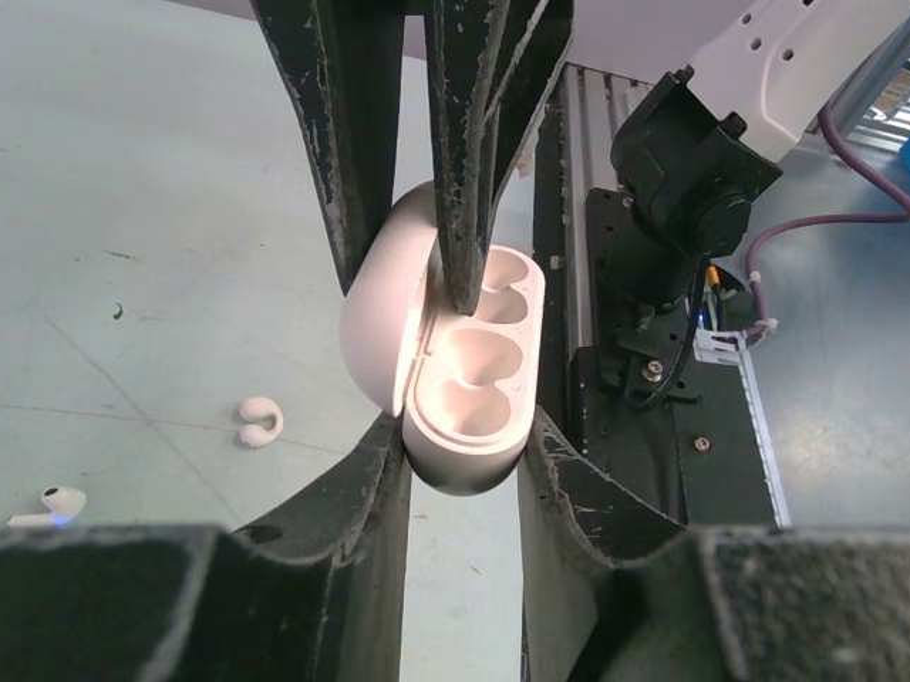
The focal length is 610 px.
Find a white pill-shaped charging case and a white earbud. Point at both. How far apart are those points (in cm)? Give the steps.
White pill-shaped charging case: at (444, 365), depth ≈ 12.2 cm
White earbud: at (260, 408), depth ≈ 33.6 cm
Offset across the image ≈ 11.8 cm
Depth offset = 33.6 − 12.2 = 21.4 cm
Distance = √(offset across the image² + depth offset²) = √(11.8² + 21.4²) = 24.4 cm
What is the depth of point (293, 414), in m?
0.344
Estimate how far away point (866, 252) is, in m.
0.552
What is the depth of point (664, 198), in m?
0.351
